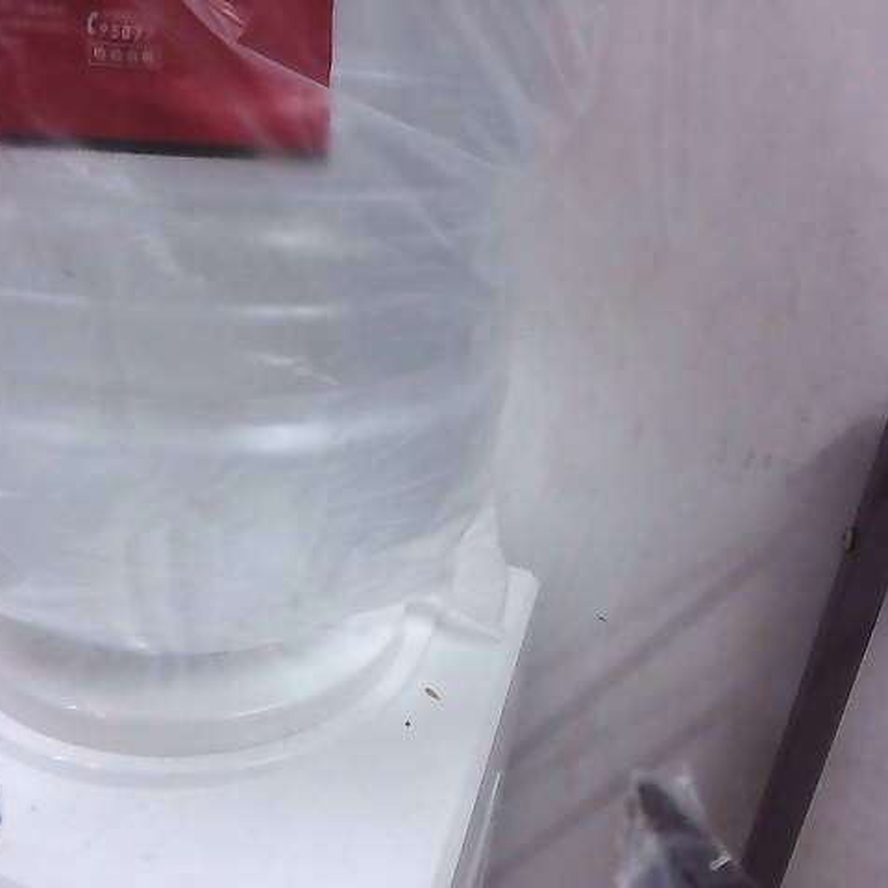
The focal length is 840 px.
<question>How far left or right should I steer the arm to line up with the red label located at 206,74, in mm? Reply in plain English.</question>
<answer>The left/right gap between the gripper fingers and the red label located at 206,74 measures 35mm left.</answer>
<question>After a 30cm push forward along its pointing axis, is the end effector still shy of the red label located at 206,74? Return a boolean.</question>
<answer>false</answer>
